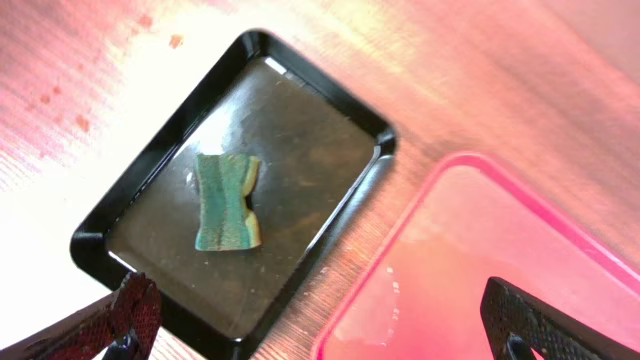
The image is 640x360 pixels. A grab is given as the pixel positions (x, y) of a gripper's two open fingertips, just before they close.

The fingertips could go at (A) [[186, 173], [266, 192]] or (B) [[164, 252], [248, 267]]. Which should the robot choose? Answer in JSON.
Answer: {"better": "A", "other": "slips"}

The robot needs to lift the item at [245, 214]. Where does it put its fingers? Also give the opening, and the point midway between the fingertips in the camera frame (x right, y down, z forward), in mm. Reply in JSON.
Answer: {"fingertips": [[193, 202], [264, 202]], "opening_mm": 67, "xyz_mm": [-90, 22, 319]}

